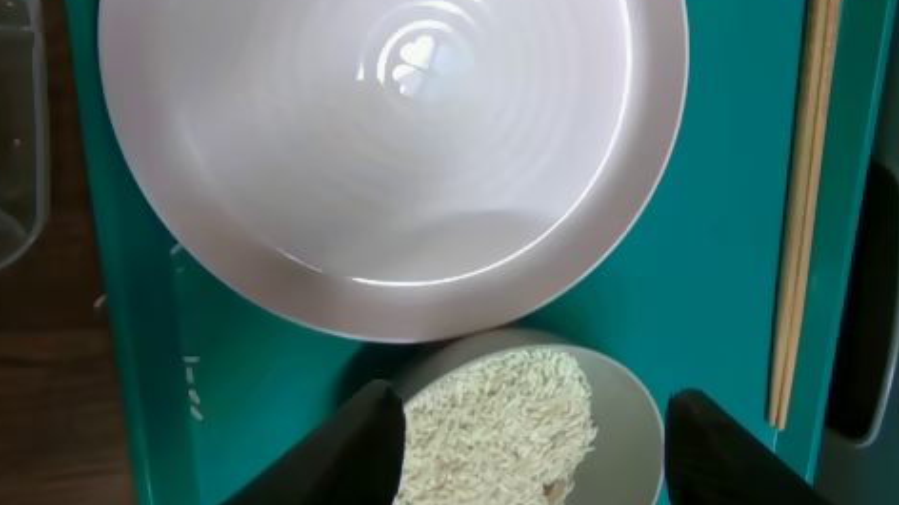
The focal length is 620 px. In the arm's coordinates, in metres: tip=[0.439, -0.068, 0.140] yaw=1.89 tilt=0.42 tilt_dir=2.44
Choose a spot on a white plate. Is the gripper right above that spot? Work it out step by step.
White plate: at (393, 18)
Spot straight below the gripper: (398, 199)
Gap right in the picture ~ 0.001 m
Gap up in the picture ~ 0.063 m
Picture right, in the arm's axes = (cos(yaw), sin(yaw)) = (cos(1.89), sin(1.89)) = (-0.314, 0.949)
Picture up, in the arm's axes = (-sin(yaw), cos(yaw)) = (-0.949, -0.314)
Move = gap right * picture right + gap up * picture up = 0.001 * (-0.314, 0.949) + 0.063 * (-0.949, -0.314) = (-0.060, -0.019) m
New position = tip + move = (0.439, -0.068) + (-0.060, -0.019) = (0.379, -0.087) m
Length of the move = sqrt((-0.060)**2 + (-0.019)**2) = 0.063 m
Lined up (within 0.02 m)? 0.063 >= 0.02, so no
